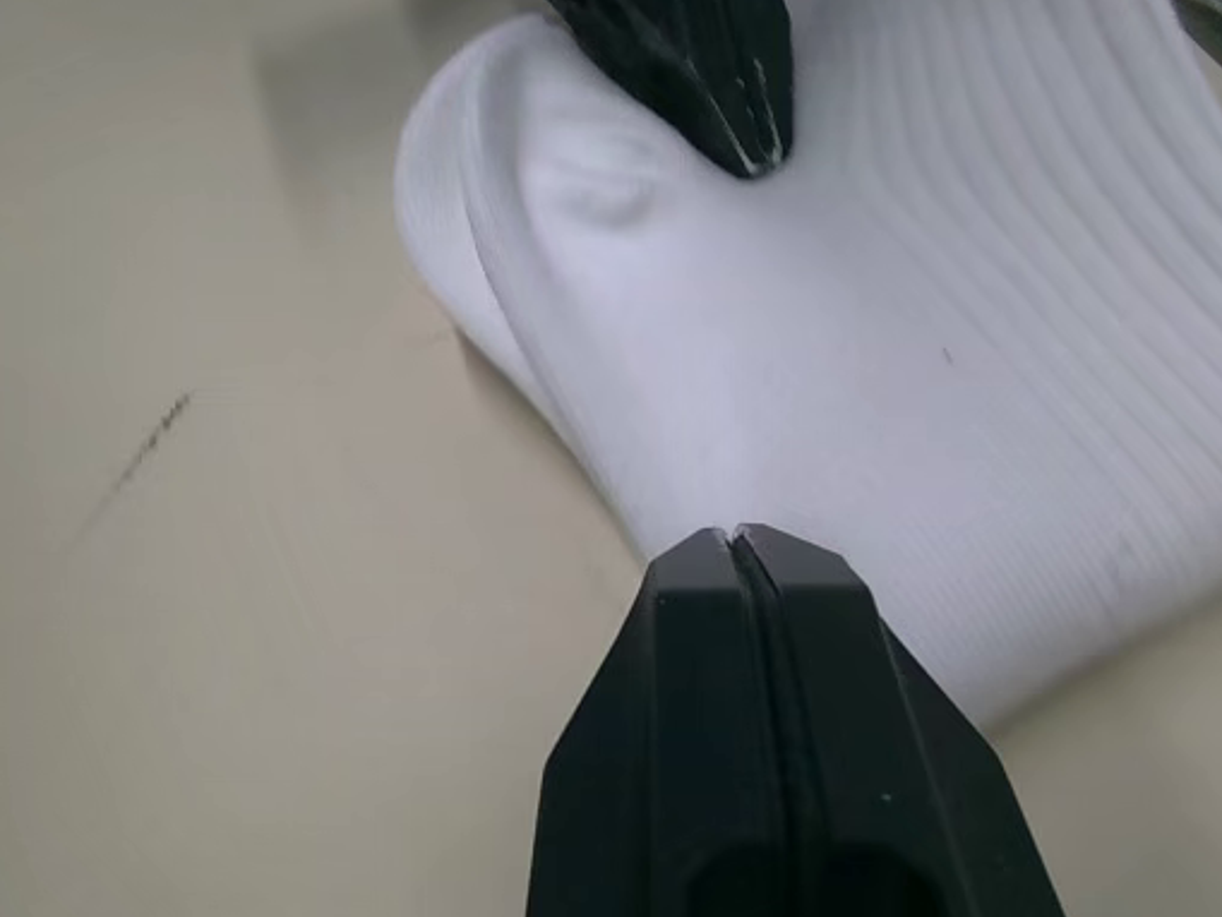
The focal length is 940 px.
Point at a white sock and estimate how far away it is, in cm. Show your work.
Pixel: (1019, 349)
Edges: (598, 481), (1199, 79)
Size in the image = √((1199 − 598)² + (481 − 79)²) = 723 px
Real size ≈ 8.6 cm
Distance from the camera = focal length × real size / size in the image = 940 × 8.6 / 723 = 11.2 cm
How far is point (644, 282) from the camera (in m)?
0.122
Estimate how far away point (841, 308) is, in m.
0.116
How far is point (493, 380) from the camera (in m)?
0.123
